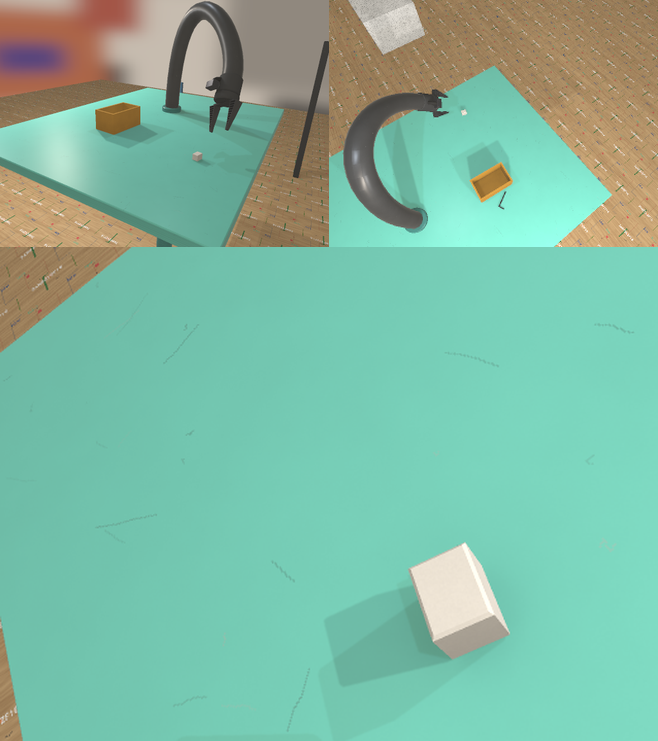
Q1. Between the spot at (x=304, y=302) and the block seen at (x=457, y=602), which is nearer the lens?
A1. block seen at (x=457, y=602)

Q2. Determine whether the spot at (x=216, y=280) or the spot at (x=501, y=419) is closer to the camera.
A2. spot at (x=501, y=419)

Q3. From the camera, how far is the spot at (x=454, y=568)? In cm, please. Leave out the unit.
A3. 19.1

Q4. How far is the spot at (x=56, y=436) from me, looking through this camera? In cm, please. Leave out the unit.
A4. 34.0

